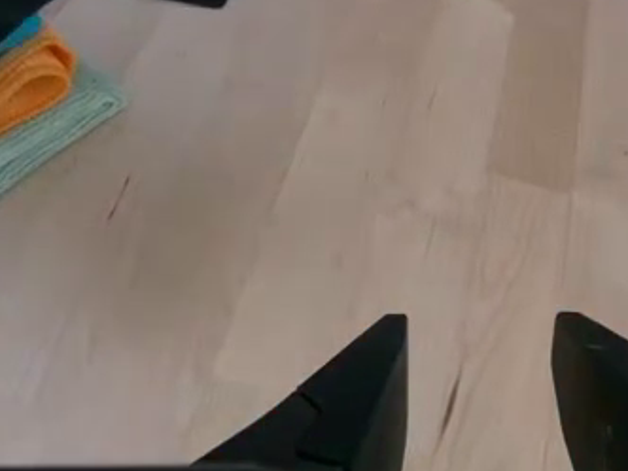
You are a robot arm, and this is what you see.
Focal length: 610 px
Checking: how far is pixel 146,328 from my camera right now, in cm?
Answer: ~26.7 cm
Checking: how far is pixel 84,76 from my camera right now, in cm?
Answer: ~30.4 cm
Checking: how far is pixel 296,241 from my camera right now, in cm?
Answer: ~28.7 cm
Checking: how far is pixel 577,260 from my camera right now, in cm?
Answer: ~28.5 cm
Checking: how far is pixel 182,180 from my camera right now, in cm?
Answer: ~30.2 cm
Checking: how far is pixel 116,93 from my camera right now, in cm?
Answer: ~31.1 cm
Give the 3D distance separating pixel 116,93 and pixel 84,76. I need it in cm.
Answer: ~1.5 cm
